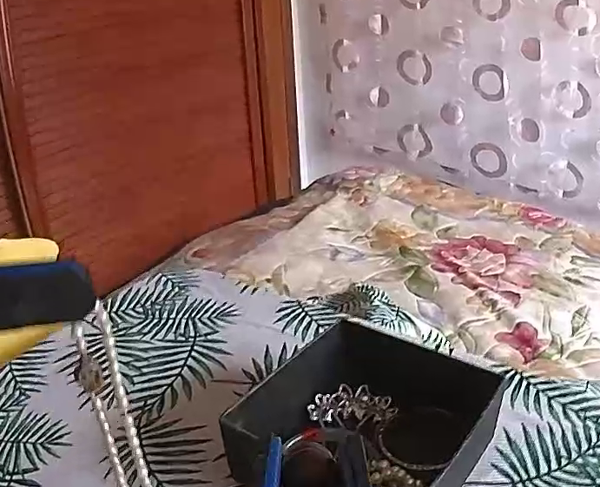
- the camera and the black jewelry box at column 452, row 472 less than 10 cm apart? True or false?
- false
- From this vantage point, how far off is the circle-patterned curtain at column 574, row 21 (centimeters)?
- approximately 164.1 cm
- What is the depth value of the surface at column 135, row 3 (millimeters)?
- approximately 1037 mm
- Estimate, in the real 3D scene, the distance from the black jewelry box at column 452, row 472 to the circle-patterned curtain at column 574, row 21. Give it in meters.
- approximately 1.908 m
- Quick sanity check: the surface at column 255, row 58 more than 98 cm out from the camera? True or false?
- true
